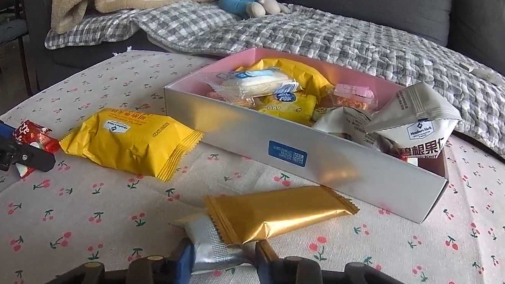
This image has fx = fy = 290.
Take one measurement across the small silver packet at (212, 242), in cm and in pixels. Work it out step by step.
Physical size ≈ 3.1 cm
Endpoints: (205, 214), (219, 270)
Size in the image = sqrt((219 - 205)^2 + (270 - 214)^2) = 58 px
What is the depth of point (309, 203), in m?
0.186
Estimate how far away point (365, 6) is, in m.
0.652
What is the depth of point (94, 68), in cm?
44.8
